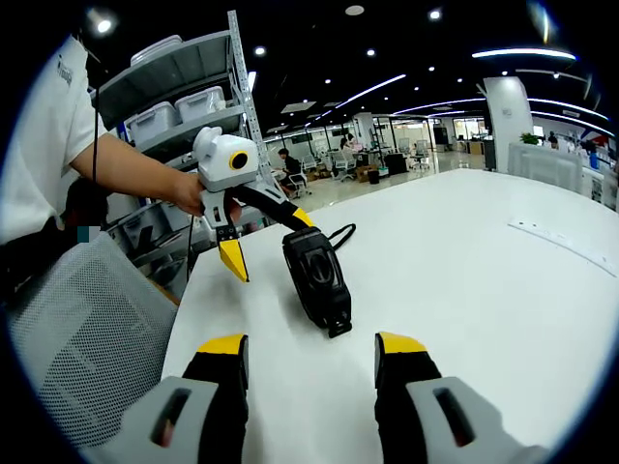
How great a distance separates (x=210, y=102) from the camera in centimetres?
86.2

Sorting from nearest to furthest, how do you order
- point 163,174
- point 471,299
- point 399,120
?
point 471,299 → point 163,174 → point 399,120

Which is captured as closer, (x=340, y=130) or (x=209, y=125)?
(x=209, y=125)

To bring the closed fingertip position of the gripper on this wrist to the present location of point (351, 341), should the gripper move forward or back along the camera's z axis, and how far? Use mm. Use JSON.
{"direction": "forward", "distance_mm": 42}

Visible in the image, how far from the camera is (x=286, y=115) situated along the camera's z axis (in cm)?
495.4

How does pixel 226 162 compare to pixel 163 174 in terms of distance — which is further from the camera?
pixel 163 174

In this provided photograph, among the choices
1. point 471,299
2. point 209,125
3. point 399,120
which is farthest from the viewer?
point 399,120

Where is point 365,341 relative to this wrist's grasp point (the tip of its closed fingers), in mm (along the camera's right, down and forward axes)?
(43, 30, 37)

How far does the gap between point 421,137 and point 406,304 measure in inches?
249.93

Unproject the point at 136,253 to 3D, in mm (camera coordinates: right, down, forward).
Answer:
(-1032, 85, 872)

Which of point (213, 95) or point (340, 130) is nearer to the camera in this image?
point (213, 95)

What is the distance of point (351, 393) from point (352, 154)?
16.944ft

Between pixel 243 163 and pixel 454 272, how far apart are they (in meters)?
0.296

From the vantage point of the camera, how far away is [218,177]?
0.742 feet

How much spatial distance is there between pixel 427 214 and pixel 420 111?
647.4 cm

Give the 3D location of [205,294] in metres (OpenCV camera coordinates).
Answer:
(-0.178, 0.092, 0.299)

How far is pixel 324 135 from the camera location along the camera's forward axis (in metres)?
5.185

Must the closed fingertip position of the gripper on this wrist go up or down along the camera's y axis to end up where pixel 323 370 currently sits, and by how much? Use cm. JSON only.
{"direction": "down", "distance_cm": 4.7}

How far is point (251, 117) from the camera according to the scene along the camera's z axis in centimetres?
81.5

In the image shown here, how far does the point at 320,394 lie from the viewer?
12.4cm

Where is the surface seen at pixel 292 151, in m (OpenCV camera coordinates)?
(-0.546, -2.399, 5.206)

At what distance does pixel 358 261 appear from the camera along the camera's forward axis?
0.289 metres

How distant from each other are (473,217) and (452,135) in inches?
258.10

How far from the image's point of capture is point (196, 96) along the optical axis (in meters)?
0.818

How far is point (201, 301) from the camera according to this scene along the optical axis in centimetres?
28.2

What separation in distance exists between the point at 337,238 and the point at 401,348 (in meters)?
0.310

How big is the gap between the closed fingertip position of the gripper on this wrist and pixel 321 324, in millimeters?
62
